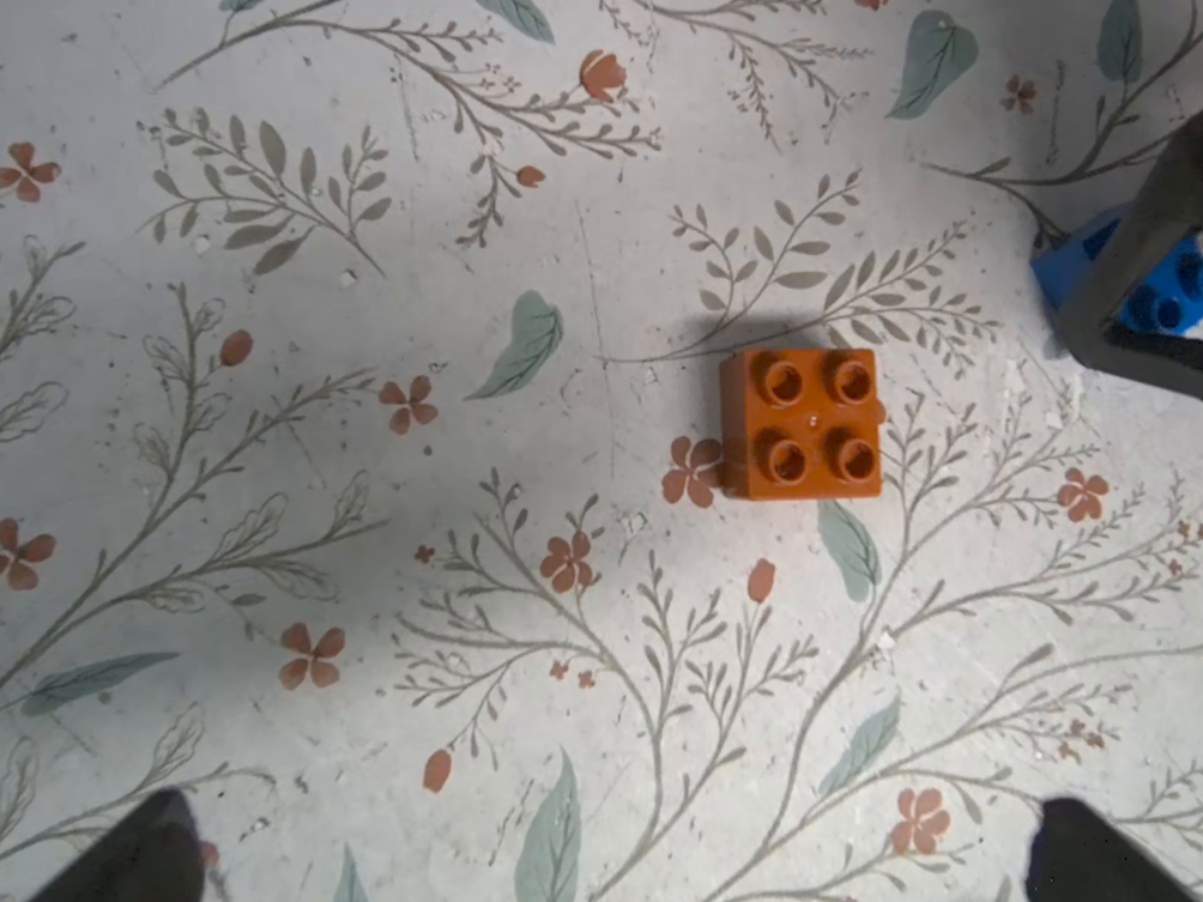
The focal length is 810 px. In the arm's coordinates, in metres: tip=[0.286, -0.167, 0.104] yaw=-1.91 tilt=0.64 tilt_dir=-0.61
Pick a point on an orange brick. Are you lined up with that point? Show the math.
Orange brick: pixel (799, 425)
Where the gripper would land if lowered vertically: (564, 682)
Offset right in the image: about 0.049 m
Offset up in the image: about 0.052 m
Image right, in the arm's axes = (cos(yaw), sin(yaw)) = (cos(-1.91), sin(-1.91)) = (-0.333, -0.943)
Image up, in the arm's axes = (-sin(yaw), cos(yaw)) = (0.943, -0.333)
Move = offset right * image right + offset up * image up = 0.049 * (-0.333, -0.943) + 0.052 * (0.943, -0.333) = (0.033, -0.064) m
Target = tip + move = (0.286, -0.167) + (0.033, -0.064) = (0.319, -0.231) m
Distance to move = sqrt(0.033^2 + (-0.064)^2) = 0.072 m
Lined up (within 0.02 m)? 0.072 >= 0.02, so no
